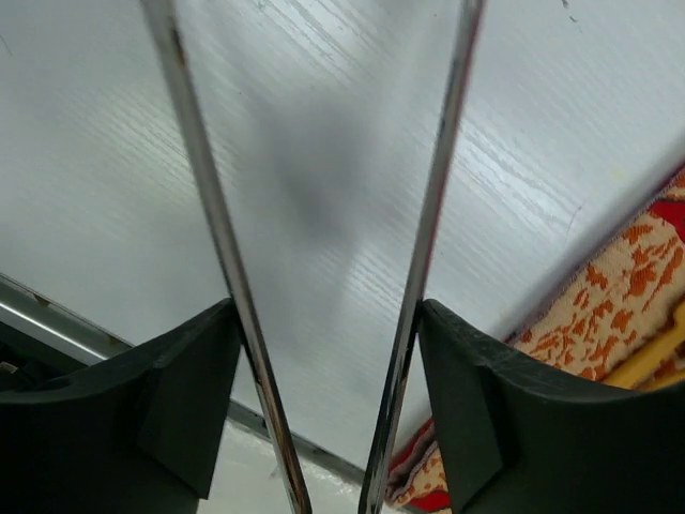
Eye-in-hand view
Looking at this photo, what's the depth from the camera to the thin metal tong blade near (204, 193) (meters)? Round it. About 0.18 m.
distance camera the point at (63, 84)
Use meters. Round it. About 0.16 m.
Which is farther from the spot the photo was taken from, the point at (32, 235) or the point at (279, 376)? The point at (279, 376).
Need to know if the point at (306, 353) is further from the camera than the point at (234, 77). Yes.
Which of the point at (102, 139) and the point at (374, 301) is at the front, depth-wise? The point at (102, 139).
